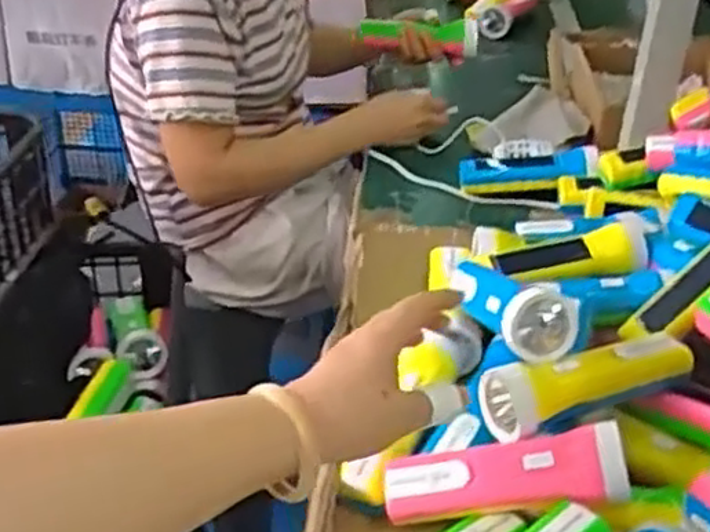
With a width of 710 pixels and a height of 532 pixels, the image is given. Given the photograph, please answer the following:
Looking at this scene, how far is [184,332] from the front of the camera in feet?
4.13

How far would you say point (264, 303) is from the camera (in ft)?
4.09

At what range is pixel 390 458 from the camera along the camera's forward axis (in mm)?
632

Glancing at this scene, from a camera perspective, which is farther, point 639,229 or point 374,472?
point 639,229

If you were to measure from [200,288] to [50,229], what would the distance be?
0.777 feet

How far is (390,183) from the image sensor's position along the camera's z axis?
3.376 ft

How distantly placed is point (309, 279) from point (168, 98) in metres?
0.33

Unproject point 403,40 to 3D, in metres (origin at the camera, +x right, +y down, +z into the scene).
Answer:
(0.065, -0.305, 1.197)

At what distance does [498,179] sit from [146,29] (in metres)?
0.44

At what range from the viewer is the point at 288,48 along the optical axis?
116.1 centimetres

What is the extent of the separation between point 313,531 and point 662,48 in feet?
2.24

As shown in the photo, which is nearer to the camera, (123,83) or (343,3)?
(123,83)

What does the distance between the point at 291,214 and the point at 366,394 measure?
709 millimetres

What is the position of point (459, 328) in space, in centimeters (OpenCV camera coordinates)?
(8.8, 5.3, 74.4)

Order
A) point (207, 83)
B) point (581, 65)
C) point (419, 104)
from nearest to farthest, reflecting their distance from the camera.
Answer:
point (207, 83)
point (419, 104)
point (581, 65)

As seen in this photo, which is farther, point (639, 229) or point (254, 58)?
point (254, 58)

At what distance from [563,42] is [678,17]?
0.50 meters

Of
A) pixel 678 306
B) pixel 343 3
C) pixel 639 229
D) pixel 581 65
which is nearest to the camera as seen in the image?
pixel 678 306

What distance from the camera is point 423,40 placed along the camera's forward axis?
1.19 metres

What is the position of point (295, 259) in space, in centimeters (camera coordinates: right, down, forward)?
(-8.2, -0.9, 122.9)

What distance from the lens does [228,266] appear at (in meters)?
1.23

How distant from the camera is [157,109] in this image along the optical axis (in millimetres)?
1036

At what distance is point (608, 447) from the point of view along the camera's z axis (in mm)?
576
